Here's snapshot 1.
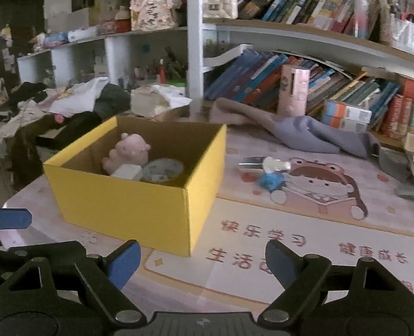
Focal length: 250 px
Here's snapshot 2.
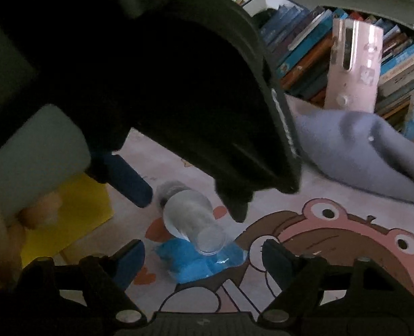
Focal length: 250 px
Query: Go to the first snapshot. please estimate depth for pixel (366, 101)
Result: Approx. 66.2 cm
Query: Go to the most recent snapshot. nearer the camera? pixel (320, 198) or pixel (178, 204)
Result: Pixel (178, 204)
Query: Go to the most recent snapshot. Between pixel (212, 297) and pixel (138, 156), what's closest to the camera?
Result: Pixel (212, 297)
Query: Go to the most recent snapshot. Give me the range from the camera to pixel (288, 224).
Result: Approx. 21.3 cm
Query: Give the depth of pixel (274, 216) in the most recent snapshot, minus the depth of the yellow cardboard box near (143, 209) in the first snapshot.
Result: -8.3 cm
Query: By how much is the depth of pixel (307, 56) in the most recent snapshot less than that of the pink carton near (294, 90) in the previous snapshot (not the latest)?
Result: 24.5 cm
